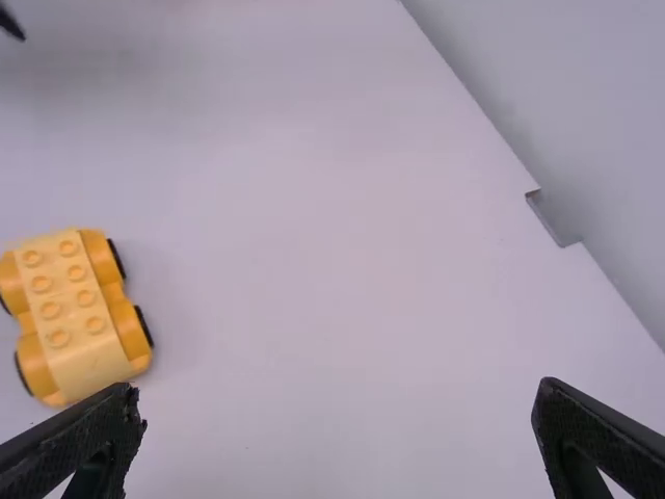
1. How far are the fingers' ends from the small rounded yellow block at (84, 342)?
A) 97 millimeters B) 163 millimeters
B
